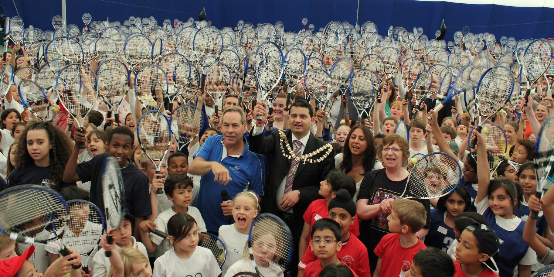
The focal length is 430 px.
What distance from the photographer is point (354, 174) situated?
4422mm

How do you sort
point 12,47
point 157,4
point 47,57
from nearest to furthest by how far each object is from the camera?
1. point 47,57
2. point 12,47
3. point 157,4

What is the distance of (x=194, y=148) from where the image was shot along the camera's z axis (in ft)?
18.5

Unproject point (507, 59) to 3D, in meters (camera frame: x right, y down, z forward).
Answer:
(7.70, -2.64, 14.27)

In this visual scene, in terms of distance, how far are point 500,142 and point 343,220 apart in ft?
9.37

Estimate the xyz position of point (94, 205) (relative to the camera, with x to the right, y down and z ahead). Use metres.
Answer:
(-1.39, 0.51, 3.24)

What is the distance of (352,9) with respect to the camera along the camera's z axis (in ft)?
78.2

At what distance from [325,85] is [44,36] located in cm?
1495

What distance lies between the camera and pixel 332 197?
13.1 feet

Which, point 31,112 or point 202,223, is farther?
point 31,112

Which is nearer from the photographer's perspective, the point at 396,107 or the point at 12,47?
the point at 396,107

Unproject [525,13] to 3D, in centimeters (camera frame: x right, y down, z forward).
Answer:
(1386, -697, 2379)

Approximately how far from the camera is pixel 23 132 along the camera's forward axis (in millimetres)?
4116

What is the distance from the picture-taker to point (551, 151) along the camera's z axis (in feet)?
10.7

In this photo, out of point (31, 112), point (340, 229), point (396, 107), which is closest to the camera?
point (340, 229)

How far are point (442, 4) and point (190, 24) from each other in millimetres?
15414

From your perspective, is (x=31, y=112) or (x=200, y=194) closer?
(x=200, y=194)

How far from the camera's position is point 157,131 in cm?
440

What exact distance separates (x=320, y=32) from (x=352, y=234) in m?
17.0

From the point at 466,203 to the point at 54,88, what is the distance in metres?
5.25

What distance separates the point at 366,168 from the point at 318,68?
9.69ft

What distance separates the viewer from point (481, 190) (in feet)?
13.5

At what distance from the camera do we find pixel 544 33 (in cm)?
2357
